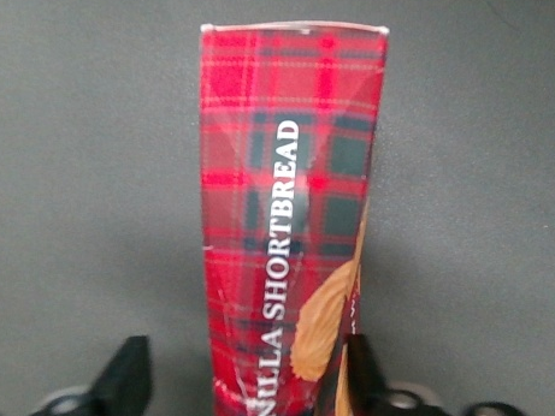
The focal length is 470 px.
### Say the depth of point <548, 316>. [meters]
It's roughly 0.197 meters from the lens.

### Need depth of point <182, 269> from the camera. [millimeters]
About 209 millimeters.

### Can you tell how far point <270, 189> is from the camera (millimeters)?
I'd estimate 105 millimeters.

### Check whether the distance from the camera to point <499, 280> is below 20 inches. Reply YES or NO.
YES

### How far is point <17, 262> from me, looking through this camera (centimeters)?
21.6 centimeters, roughly.

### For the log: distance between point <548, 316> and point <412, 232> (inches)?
~2.6 inches

